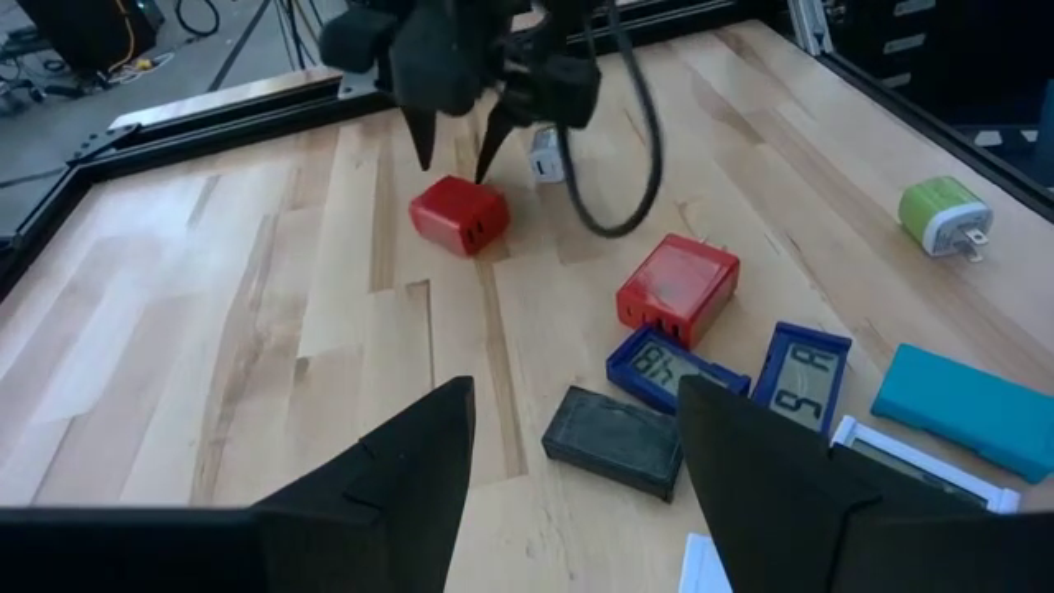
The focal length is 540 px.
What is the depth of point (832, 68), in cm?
46.1
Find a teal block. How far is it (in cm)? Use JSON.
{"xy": [942, 396], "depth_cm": 22.9}
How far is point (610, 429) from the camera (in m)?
0.245
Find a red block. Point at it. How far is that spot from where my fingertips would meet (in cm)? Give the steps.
Where the fingertips would meet: pixel (581, 395), depth ≈ 11.0 cm
Red block: pixel (679, 289), depth ≈ 28.1 cm
Forward = object depth - fingertip depth = 28.1 - 11.0 = 17.1 cm
Right of the fingertips ≈ 6.8 cm
Down from the fingertips ≈ -2.6 cm
Straight-line distance = √(forward² + right² + down²) = √(17.1² + 6.8² + (-2.6)²) = 18.6 cm
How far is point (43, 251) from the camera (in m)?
0.480
